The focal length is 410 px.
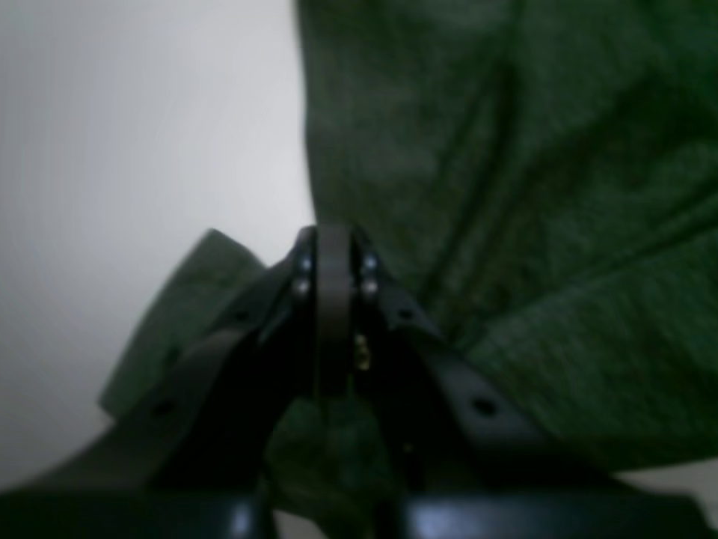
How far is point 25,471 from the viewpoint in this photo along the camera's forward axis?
0.604ft

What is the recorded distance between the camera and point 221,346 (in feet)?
0.243

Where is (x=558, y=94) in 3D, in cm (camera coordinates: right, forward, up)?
(7.5, 16.0, 6.6)

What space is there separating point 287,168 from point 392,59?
62mm

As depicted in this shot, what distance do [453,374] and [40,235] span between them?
21.7 centimetres

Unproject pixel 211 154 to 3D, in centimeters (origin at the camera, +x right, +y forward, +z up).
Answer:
(-6.6, 17.6, 5.1)

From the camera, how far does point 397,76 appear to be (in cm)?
17.0

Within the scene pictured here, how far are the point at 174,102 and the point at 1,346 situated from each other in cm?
15.2

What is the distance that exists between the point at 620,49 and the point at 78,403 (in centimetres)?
27.1

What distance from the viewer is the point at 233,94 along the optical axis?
176mm

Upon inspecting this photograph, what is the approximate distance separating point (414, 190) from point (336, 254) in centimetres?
7.2

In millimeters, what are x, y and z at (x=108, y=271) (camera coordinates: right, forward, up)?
(-118, 182, -1)

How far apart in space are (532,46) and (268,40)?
0.106 meters

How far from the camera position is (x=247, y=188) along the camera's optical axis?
172 mm

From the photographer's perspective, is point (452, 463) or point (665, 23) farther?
point (665, 23)

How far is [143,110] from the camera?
0.183 m

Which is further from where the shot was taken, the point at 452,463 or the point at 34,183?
the point at 34,183

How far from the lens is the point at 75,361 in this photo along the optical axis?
0.183 meters

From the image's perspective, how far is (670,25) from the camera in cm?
15.5

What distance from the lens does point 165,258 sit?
0.178 metres

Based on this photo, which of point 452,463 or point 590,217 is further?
point 590,217
